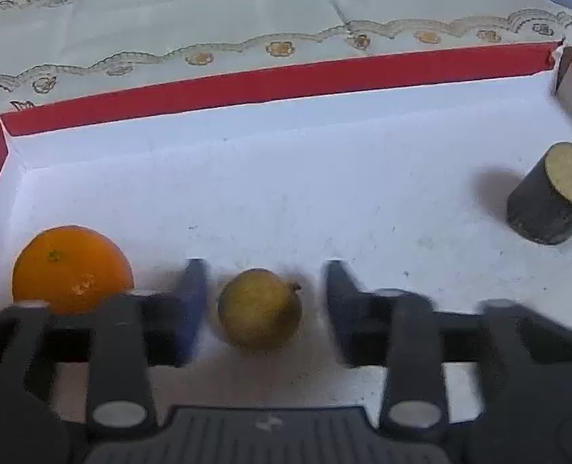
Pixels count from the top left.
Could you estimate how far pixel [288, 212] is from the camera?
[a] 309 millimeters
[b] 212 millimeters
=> b
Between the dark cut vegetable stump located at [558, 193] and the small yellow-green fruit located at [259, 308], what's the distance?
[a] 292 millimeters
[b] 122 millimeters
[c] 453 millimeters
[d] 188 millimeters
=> b
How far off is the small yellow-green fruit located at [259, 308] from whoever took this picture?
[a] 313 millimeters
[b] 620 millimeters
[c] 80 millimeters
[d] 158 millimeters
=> d
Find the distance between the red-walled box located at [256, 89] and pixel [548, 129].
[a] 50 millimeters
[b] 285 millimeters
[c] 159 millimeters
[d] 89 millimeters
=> c
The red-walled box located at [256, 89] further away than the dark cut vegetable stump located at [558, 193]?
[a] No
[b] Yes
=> b
